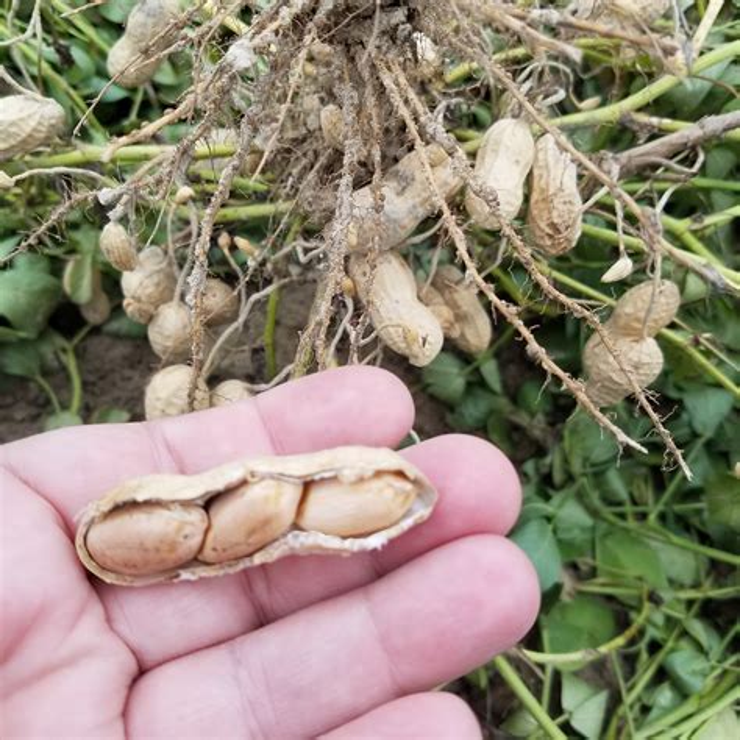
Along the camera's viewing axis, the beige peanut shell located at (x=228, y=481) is 9 in out.
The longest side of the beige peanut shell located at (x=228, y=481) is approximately 2 in.
